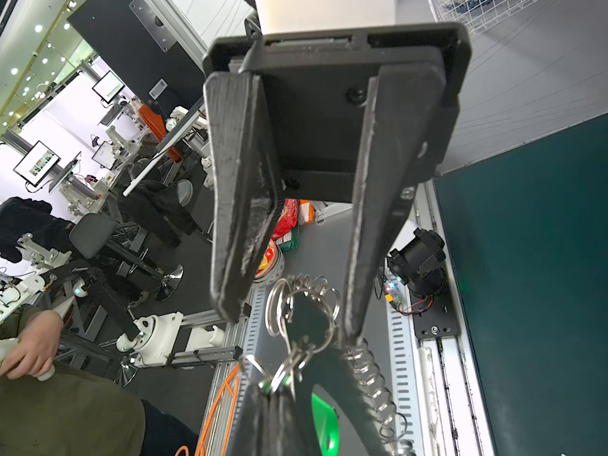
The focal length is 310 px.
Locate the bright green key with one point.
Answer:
[327,432]

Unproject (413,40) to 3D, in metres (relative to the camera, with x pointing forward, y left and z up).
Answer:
(0.116, -0.038, 0.062)

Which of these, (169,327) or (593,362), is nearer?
(593,362)

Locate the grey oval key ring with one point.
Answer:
(281, 309)

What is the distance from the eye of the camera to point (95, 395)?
0.856 metres

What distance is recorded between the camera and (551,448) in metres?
0.436

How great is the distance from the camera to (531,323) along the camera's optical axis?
0.529 meters

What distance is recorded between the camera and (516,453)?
1.471ft

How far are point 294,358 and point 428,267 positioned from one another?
0.495m

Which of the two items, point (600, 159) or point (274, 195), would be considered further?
point (600, 159)

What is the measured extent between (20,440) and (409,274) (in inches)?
37.07

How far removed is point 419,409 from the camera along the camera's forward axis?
525mm

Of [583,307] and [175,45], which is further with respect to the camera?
[175,45]

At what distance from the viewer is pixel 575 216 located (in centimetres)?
59.0

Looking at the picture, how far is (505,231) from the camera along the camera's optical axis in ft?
2.088

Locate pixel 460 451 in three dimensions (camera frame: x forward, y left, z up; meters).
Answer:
(0.474, -0.214, -0.292)

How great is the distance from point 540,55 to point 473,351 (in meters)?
0.517

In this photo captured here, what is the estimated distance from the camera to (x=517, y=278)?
577mm

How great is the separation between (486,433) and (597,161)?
0.485 meters
